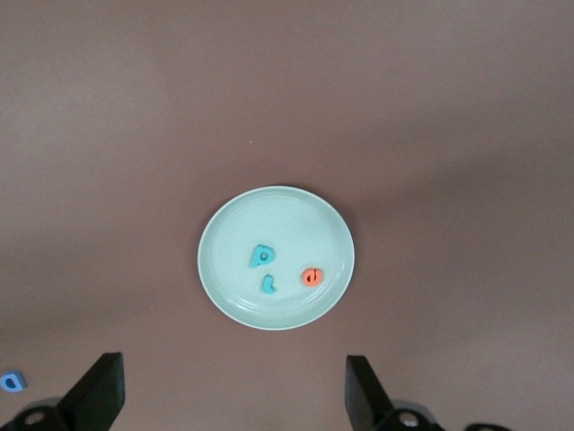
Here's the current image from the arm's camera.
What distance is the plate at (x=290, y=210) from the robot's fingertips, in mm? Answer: Looks like 326 millimeters.
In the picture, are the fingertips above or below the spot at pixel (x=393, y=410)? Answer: The fingertips appear above the spot at pixel (x=393, y=410) in the picture.
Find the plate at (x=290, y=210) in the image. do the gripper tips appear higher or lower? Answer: The gripper tips are lower in the image.
